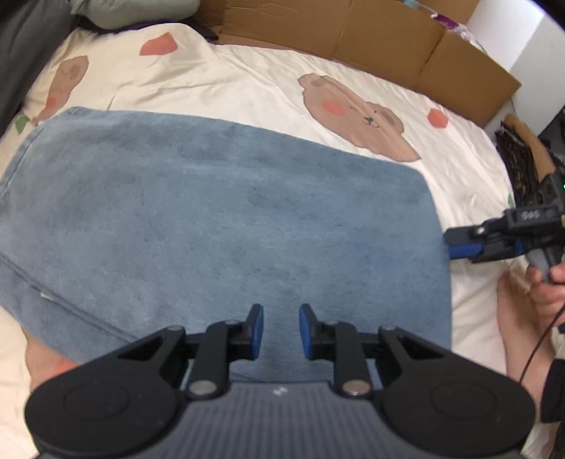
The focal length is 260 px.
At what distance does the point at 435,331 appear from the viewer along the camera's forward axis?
0.217 m

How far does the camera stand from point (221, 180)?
0.798ft

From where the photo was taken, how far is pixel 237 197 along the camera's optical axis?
0.238 m

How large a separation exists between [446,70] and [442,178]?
300 mm

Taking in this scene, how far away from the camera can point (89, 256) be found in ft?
0.608

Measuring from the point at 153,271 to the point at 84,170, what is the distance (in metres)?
0.143

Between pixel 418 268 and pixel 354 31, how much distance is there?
53.0 centimetres

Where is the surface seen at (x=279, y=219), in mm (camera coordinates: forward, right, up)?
(237, -1, 24)

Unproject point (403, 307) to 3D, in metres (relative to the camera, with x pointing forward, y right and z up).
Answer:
(0.227, 0.119, -0.059)

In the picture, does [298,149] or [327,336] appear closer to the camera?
[327,336]

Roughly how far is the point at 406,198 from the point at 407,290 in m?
0.112

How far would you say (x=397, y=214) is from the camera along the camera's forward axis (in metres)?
0.270

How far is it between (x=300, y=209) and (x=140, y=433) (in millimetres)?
229

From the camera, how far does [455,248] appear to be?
0.792 feet

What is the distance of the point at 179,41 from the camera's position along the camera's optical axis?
1.118 ft

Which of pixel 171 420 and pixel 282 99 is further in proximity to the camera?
pixel 282 99

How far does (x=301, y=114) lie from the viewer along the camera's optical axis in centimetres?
34.9

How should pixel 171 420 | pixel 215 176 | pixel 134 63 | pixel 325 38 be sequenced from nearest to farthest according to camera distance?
pixel 171 420 < pixel 215 176 < pixel 134 63 < pixel 325 38

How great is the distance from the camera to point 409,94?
468mm

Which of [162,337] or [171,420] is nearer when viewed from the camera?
[171,420]

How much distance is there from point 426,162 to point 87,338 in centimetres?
49.5

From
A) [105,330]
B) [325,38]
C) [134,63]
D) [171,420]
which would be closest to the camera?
[171,420]

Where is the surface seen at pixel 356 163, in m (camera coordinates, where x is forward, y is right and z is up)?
(0.282, 0.089, 0.096)
